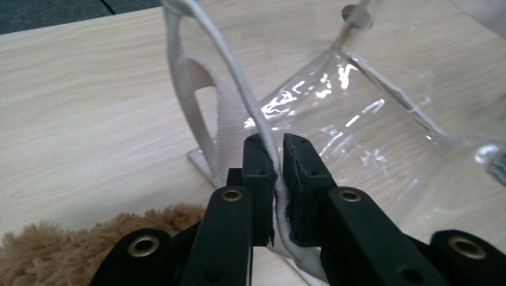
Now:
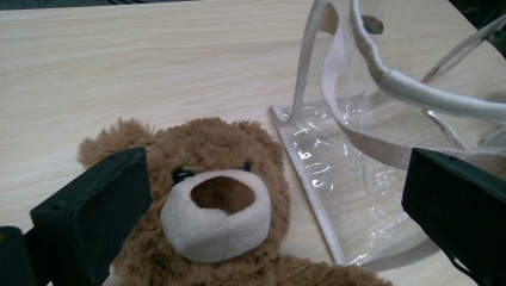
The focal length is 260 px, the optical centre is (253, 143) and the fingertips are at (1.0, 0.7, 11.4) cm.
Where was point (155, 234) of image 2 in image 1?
out of view
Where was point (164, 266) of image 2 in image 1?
out of view
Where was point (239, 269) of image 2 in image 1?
out of view
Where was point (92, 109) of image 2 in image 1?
[14, 175]
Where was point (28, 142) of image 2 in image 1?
out of view
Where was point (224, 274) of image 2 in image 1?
out of view
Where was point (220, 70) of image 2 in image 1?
[170, 104]
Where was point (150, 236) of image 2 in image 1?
out of view
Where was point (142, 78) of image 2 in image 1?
[76, 125]
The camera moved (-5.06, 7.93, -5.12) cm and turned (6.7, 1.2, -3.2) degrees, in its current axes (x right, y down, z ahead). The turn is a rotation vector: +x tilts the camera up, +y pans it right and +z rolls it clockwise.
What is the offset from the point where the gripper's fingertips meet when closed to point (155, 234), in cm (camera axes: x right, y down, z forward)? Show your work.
In image 1: out of view, so can't triangulate
Depth ≈ 15.4 cm
Right of the camera = (x - centre x) · depth / focal length = (155 - 253) · 15.4 / 260 = -5.8 cm
Down from the camera = (y - centre y) · depth / focal length = (234 - 143) · 15.4 / 260 = 5.4 cm
From the fingertips = (right, down, depth) - fingertips = (-5.8, 5.4, 15.4) - (1.0, 0.7, 11.4) = (-6.8, 4.7, 4.0) cm
Between the fingers? no
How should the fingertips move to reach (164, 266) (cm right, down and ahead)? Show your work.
In image 1: out of view, so can't triangulate
Depth ≈ 15.7 cm
Right of the camera = (x - centre x) · depth / focal length = (164 - 253) · 15.7 / 260 = -5.4 cm
Down from the camera = (y - centre y) · depth / focal length = (266 - 143) · 15.7 / 260 = 7.4 cm
From the fingertips = (right, down, depth) - fingertips = (-5.4, 7.4, 15.7) - (1.0, 0.7, 11.4) = (-6.4, 6.7, 4.3) cm
Between the fingers? no
